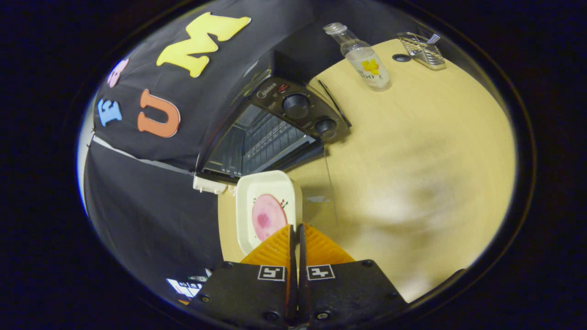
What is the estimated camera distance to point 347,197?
24.6 centimetres

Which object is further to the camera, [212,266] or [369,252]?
[212,266]

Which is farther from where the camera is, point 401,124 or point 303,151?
point 303,151

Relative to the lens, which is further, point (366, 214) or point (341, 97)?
point (341, 97)

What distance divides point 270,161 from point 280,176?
214 mm

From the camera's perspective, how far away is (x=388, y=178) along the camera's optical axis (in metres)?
0.202

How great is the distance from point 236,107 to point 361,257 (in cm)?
33.4

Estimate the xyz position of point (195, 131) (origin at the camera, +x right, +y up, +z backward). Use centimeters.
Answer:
(-49.7, 20.5, -59.0)

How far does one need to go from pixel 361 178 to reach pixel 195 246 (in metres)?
1.248

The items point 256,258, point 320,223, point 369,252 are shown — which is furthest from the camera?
point 320,223

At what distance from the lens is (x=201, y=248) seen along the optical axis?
2.678 ft

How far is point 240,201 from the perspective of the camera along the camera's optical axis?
0.703 ft

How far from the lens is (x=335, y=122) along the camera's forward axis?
0.758 ft

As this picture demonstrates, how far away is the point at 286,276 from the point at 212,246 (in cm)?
125.9

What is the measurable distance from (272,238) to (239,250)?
52.7 cm

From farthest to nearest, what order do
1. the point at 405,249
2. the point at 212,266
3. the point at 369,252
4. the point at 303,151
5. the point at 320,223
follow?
the point at 212,266 > the point at 303,151 > the point at 320,223 > the point at 369,252 > the point at 405,249

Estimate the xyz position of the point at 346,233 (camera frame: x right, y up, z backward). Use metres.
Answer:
(0.089, -0.132, -0.225)

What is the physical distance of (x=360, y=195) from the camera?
0.754ft

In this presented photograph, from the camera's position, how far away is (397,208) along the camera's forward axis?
0.176 m

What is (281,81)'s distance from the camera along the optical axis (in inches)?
5.81

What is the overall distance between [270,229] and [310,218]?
13.7 centimetres

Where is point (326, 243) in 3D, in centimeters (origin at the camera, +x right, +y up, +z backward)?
(2.5, -6.9, -10.3)

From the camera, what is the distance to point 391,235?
0.551 feet
